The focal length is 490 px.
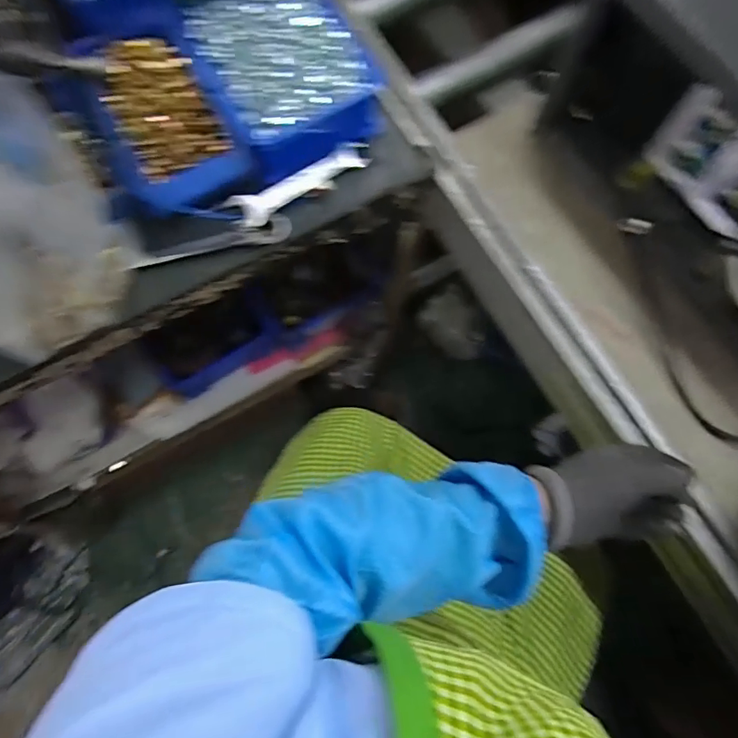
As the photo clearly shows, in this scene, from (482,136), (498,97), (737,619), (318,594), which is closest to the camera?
(318,594)

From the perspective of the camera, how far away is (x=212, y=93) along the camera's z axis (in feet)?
1.650

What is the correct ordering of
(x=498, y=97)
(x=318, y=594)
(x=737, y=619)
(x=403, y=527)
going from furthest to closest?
(x=498, y=97)
(x=737, y=619)
(x=403, y=527)
(x=318, y=594)

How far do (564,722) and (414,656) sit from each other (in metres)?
0.076

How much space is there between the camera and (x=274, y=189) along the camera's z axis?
53.0cm

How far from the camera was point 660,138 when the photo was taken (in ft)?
1.740

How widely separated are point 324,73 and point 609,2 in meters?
0.253

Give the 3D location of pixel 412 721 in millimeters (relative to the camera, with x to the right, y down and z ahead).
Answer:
(19, 152, 197)

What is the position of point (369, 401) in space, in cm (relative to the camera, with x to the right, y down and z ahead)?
(-0.2, 9.5, 134.6)

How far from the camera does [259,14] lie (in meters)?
0.539

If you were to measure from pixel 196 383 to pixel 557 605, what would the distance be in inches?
25.51

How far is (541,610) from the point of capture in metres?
0.565

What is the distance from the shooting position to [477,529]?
13.47 inches

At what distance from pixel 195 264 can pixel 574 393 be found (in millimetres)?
414

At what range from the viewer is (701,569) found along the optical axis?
1.519 ft

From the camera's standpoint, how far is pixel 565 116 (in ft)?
1.850

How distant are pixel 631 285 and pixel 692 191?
0.108 meters

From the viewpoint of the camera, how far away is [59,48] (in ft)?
1.612

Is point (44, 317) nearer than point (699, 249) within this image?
Yes

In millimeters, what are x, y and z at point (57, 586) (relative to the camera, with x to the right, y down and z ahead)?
(-738, 516, 1080)

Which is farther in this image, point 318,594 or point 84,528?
point 84,528

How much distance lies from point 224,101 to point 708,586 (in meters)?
0.663
